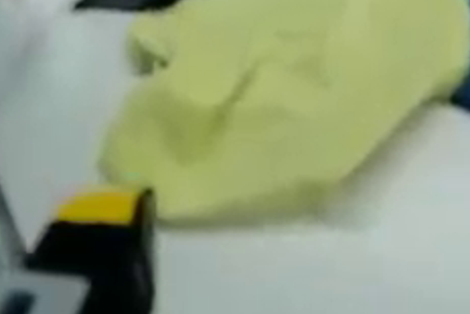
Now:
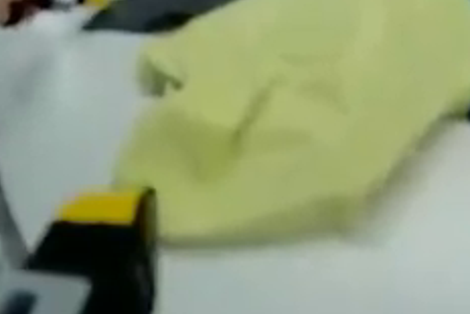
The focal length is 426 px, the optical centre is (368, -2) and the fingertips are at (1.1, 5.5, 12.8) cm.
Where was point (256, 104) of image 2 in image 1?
[241, 83]
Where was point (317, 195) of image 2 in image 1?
[301, 177]
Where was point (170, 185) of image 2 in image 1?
[156, 164]
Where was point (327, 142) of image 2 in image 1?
[312, 123]
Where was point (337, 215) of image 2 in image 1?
[316, 196]
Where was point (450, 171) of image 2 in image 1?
[432, 154]
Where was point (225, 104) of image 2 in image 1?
[211, 83]
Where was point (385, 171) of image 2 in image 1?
[368, 153]
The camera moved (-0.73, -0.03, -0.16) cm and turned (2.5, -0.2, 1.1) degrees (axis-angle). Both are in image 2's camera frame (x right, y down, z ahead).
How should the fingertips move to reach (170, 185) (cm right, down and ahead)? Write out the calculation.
Match in image 1: (156, 164)
Lens distortion: too large to triangulate
Estimated depth ≈ 23.1 cm
Right of the camera ≈ -12.6 cm
Down from the camera ≈ 11.9 cm
Offset = (right, down, depth) - fingertips = (-12.6, 11.9, 23.1) - (1.1, 5.5, 12.8) = (-13.7, 6.4, 10.3) cm
If I closed now, would that point be between the fingertips? no
